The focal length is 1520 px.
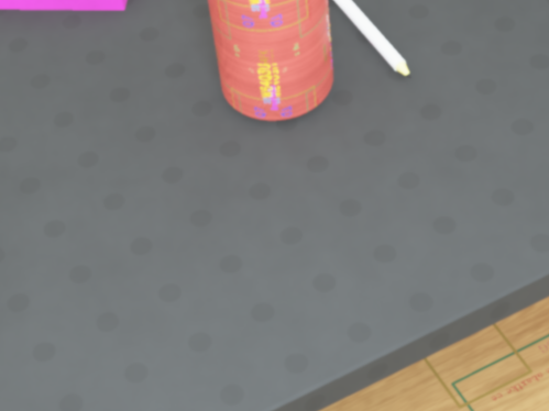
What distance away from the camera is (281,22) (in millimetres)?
987

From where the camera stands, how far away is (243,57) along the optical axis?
1016 mm

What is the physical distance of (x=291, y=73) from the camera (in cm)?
102.5

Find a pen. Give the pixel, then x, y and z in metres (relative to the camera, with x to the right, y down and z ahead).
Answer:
(365, 26), at (0.066, -0.130, 1.105)

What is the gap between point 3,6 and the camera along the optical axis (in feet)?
3.81

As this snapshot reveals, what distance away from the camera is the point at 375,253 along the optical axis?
98.6 cm

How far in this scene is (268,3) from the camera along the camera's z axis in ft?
3.19

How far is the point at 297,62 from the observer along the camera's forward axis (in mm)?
1020
